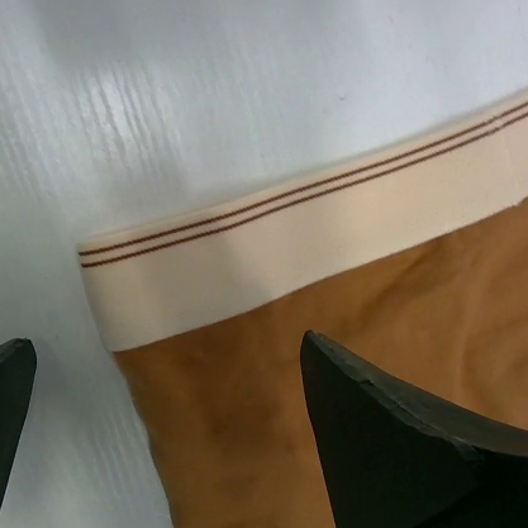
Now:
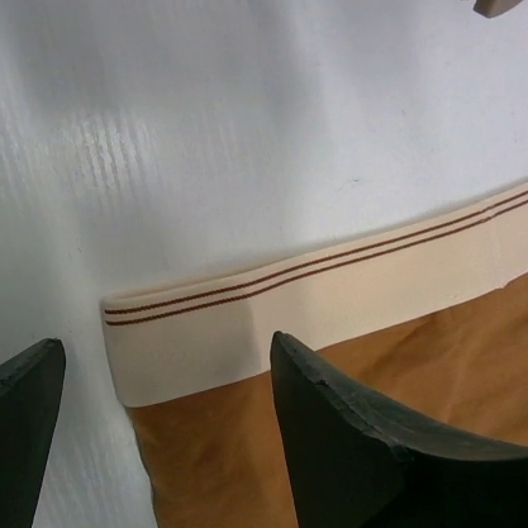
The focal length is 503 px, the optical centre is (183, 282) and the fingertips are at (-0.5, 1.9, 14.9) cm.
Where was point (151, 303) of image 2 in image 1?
[129, 240]
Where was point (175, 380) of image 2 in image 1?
[161, 319]
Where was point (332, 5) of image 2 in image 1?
out of view
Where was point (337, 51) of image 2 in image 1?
out of view
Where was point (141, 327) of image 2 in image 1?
[119, 266]
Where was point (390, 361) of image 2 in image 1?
[394, 291]
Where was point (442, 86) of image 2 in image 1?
out of view
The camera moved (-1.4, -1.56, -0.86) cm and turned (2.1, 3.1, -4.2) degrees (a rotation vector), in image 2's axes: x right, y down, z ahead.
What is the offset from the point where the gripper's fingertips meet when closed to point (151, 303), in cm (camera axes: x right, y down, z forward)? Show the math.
Match in image 1: (129, 240)
Lens distortion: small
Without the rotation = (129, 240) rotated by (-2.1, -3.1, 4.2) degrees = (104, 253)
Parallax in y = 253 - 303 = -50 px
Pixels from centre = 253 - 282 = -29 px
Depth = (focal length * move down - pixels from centre * move ahead) / parallax = (503 * (-1.56) - (-29) * (-0.86)) / (-50) = (-784.68 - 24.94) / (-50) = -809.62 / (-50) = 16.2 cm
Right of the camera = (x - centre x) * depth / focal length = (151 - 183) * 16.2 / 503 = -1.0 cm
Down from the camera = (y - centre y) * depth / focal length = (303 - 282) * 16.2 / 503 = 0.7 cm
Offset = (right, down, depth) - fingertips = (-1.0, 0.7, 16.2) - (-0.5, 1.9, 14.9) = (-0.5, -1.2, 1.3) cm
Would the fingertips close on that exact spot? no
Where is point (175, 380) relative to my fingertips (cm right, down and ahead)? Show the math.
Match in image 1: (161, 319)
Lens distortion: small
Without the rotation = (161, 319) rotated by (-2.1, -3.1, 4.2) degrees = (130, 335)
Parallax in x = 130 - 175 = -45 px
Pixels from centre = 130 - 183 = -53 px
Depth = (focal length * move right - pixels from centre * move ahead) / parallax = (503 * (-1.4) - (-53) * (-0.86)) / (-45) = (-704.2 - 45.58) / (-45) = -749.78 / (-45) = 16.7 cm
Right of the camera = (x - centre x) * depth / focal length = (175 - 183) * 16.7 / 503 = -0.3 cm
Down from the camera = (y - centre y) * depth / focal length = (380 - 282) * 16.7 / 503 = 3.3 cm
Offset = (right, down, depth) - fingertips = (-0.3, 3.3, 16.7) - (-0.5, 1.9, 14.9) = (0.2, 1.4, 1.8) cm
Would the fingertips close on that exact spot? no
